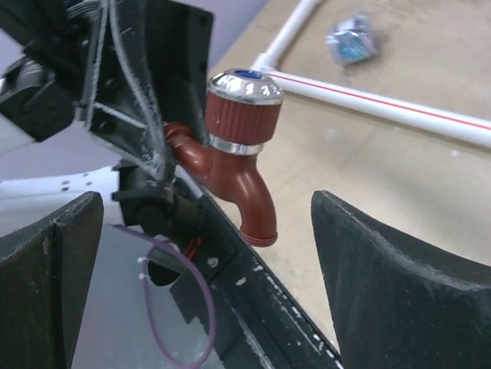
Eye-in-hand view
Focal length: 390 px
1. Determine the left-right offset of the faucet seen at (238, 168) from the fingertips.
1.6 cm right.
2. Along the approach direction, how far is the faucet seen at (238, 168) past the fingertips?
Around 4.2 cm forward.
